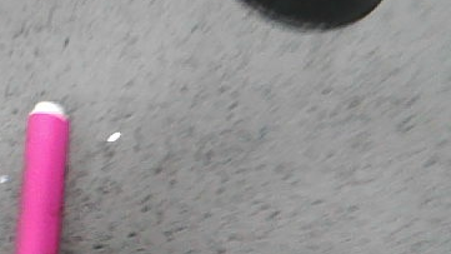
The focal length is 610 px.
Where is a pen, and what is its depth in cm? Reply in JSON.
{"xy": [34, 249], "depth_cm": 22.8}
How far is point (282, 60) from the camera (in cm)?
26.5
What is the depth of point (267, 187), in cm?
25.0
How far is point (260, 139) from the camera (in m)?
0.255
